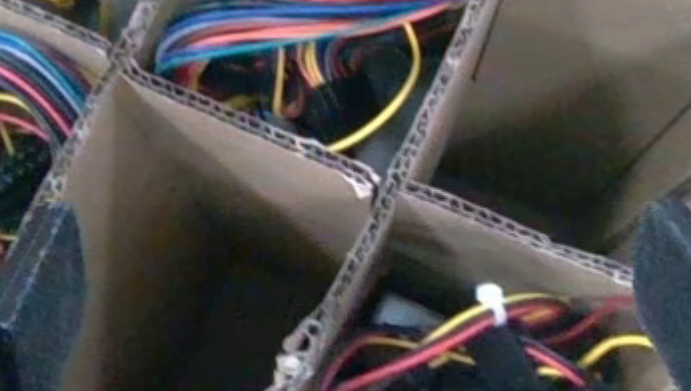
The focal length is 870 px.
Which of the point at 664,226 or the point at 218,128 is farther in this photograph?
the point at 218,128

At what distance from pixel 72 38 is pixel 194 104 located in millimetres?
42

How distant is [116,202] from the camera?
0.260 metres

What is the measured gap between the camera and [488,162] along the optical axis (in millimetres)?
429

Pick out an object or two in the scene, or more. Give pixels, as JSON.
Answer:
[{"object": "thin cardboard divider", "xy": [314, 330]}]

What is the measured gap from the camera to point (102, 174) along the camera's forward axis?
0.244 m

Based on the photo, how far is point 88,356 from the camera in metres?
0.290

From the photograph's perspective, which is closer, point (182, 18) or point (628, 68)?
point (182, 18)

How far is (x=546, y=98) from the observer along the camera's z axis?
34.8 cm

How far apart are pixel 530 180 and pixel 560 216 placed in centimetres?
3.0

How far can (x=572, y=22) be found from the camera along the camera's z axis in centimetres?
29.2

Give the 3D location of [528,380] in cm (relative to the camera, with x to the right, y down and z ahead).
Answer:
(4.5, 4.6, 21.9)

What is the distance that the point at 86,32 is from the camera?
0.769 feet

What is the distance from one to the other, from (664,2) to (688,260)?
0.147 meters

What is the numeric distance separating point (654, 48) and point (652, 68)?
1.3 cm

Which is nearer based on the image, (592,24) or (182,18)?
(182,18)

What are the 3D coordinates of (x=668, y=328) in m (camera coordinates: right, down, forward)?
(0.053, 0.022, 0.146)

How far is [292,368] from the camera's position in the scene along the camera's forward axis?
211mm
